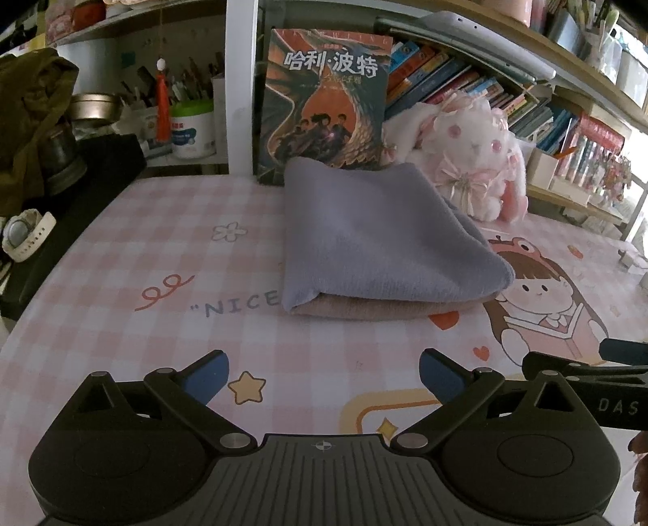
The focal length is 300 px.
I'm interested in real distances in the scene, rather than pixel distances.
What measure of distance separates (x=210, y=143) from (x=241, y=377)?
41.8 cm

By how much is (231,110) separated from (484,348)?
0.418m

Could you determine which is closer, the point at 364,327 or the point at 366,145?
the point at 364,327

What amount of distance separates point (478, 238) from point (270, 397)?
0.220 m

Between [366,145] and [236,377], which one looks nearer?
[236,377]

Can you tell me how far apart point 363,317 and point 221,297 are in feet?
0.387

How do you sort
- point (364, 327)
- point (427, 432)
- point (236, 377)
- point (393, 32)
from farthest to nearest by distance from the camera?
point (393, 32) → point (364, 327) → point (236, 377) → point (427, 432)

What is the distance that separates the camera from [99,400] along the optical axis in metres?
0.069

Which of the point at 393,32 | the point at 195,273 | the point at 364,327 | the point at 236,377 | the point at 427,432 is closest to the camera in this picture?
the point at 427,432

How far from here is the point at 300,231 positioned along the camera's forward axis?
23.8 centimetres

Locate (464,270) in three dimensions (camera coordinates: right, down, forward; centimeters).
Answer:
(10.9, -0.7, 22.0)

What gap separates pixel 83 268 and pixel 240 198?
8.44 inches

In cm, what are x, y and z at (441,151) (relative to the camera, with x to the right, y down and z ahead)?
(15.3, -16.9, 35.2)

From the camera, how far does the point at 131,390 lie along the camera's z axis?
7.6cm

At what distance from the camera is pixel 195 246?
293 millimetres

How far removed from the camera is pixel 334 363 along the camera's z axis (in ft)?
0.690

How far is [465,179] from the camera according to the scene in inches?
14.10

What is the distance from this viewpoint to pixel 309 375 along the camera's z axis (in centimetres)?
20.1

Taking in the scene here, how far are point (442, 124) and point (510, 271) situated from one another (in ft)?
0.761

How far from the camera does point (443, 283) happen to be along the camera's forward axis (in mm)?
213

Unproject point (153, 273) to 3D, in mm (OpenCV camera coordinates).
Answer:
(-165, -6, 258)

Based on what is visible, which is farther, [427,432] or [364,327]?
[364,327]

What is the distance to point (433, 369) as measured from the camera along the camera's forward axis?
117 mm
